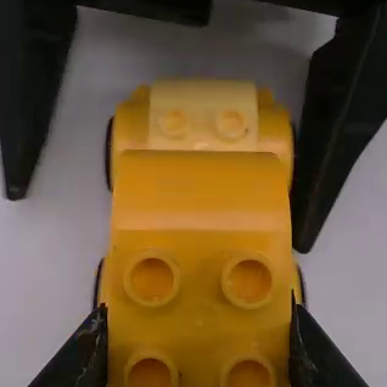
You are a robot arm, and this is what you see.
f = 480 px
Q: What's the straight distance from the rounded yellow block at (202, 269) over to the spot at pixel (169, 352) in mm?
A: 15
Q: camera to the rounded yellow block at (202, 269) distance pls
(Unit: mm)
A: 83
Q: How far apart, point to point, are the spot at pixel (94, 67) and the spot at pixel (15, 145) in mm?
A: 59
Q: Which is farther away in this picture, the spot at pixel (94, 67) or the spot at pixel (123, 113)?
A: spot at pixel (94, 67)
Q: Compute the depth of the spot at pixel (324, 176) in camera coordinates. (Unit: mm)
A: 139
